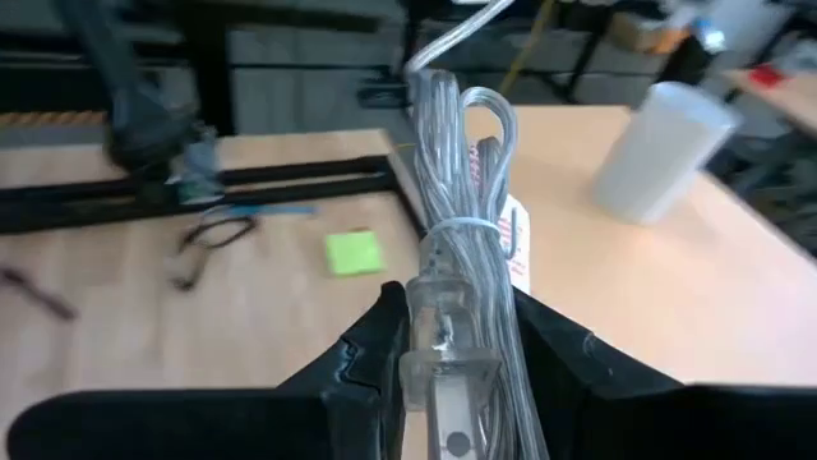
> I'm wondering whether the tall white cylinder is less wide than 4 inches. Yes or no?
No
> Depth reading at the tall white cylinder?
Around 29.7 inches.
